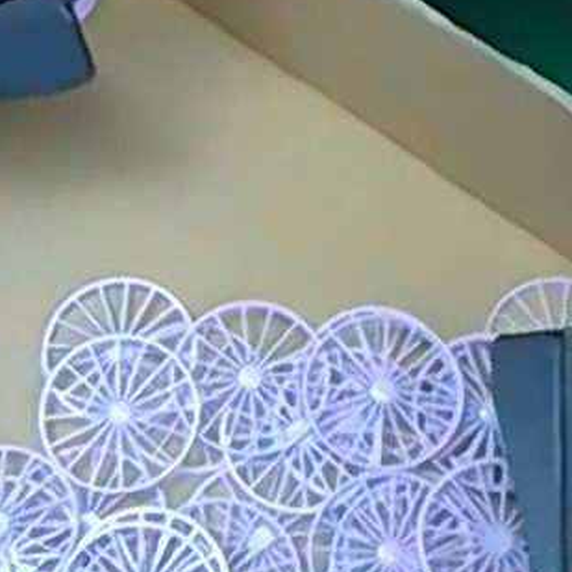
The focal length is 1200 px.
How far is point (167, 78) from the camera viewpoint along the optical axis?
1.548ft

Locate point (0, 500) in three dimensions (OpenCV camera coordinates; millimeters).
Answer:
(-90, 68, 373)

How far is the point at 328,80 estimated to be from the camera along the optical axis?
47.5 cm

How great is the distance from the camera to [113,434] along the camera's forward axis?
1.253 feet

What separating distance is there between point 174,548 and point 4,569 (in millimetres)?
54

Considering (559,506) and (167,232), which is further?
(167,232)

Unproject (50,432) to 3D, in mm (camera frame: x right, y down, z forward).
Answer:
(-75, 47, 382)

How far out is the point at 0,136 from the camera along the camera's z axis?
0.459 m

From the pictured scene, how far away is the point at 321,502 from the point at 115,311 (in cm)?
9.3

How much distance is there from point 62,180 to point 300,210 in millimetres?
96

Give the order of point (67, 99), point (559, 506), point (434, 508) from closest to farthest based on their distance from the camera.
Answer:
point (559, 506) < point (434, 508) < point (67, 99)

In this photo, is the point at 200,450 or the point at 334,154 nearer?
the point at 200,450

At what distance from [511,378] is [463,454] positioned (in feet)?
0.191

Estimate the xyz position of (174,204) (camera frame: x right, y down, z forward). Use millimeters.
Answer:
(-45, -33, 488)

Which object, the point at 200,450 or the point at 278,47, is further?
the point at 278,47

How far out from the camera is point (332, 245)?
49.3 centimetres

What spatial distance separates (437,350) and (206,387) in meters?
0.077

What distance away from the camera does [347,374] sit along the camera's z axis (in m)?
0.390

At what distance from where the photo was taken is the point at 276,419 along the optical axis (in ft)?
1.268

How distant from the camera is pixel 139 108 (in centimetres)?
47.5

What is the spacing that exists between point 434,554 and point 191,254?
176 millimetres

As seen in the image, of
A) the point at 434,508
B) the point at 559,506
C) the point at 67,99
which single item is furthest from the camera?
the point at 67,99

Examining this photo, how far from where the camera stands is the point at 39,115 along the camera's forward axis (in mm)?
462
